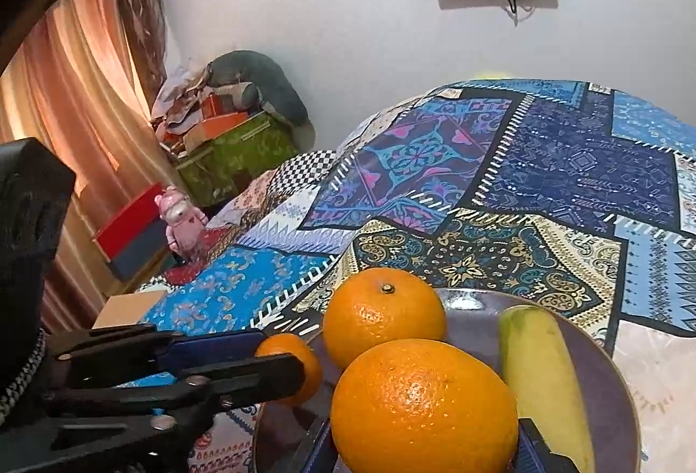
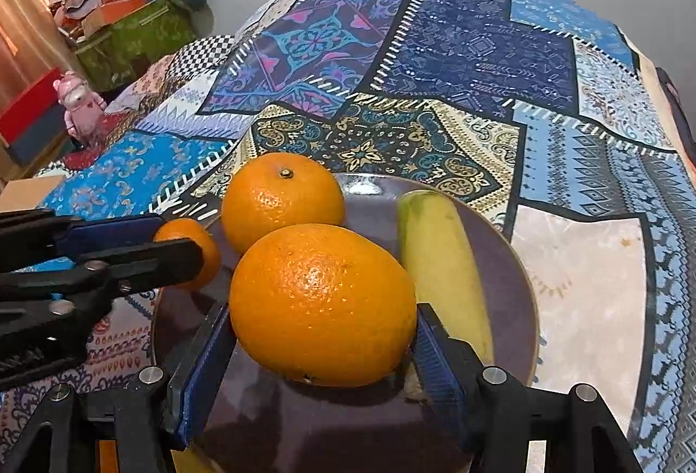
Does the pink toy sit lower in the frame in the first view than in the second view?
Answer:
yes
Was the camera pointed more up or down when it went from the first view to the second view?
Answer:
down
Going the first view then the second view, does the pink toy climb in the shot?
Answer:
yes
